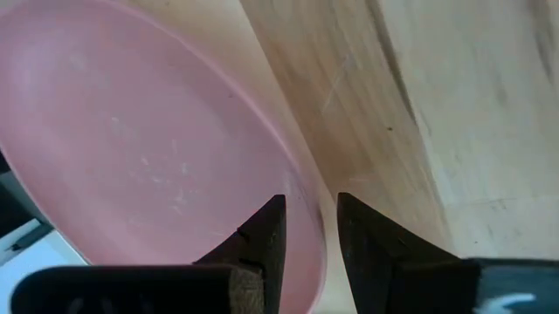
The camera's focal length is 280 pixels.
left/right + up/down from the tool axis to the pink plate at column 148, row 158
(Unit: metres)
0.085 m to the left and 0.002 m up.
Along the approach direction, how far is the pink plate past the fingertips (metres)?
0.047 m.
